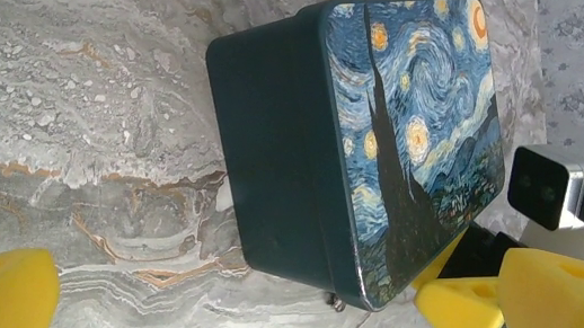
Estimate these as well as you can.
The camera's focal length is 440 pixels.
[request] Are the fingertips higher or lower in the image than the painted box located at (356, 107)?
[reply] Lower.
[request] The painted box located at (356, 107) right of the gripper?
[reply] Yes.
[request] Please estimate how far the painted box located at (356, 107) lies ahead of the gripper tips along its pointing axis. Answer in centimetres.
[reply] 9.2 cm.
